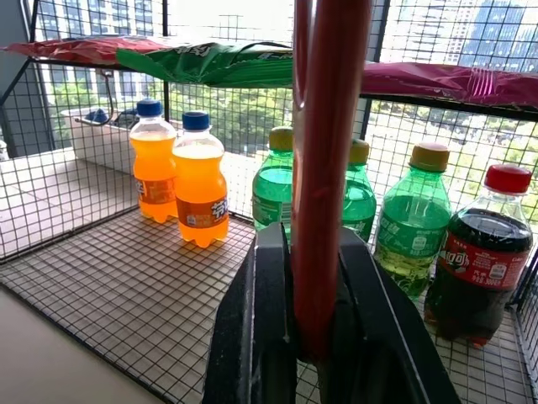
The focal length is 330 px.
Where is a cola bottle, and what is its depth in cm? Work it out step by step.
Pixel: (479, 269)
Opposite edges: (458, 337), (512, 166)
Span in pixels = sqrt((512 - 458)^2 + (337 - 166)^2) = 179 px
Actual span: about 15.3 cm
Depth = focal length * actual span / span in pixels = 330 * 15.3 / 179 = 28.2 cm
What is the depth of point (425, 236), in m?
0.292
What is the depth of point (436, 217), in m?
0.289
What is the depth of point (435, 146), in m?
0.288
